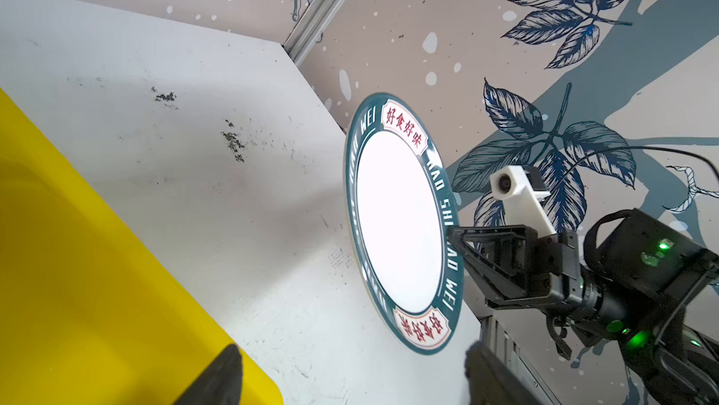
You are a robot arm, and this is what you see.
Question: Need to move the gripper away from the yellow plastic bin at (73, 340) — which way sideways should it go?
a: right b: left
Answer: a

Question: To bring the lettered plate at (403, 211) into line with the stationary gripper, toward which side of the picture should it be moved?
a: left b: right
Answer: a

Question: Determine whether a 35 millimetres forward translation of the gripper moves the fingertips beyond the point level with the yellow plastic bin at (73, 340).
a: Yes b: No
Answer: b

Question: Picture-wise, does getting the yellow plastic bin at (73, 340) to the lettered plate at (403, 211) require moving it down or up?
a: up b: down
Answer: a

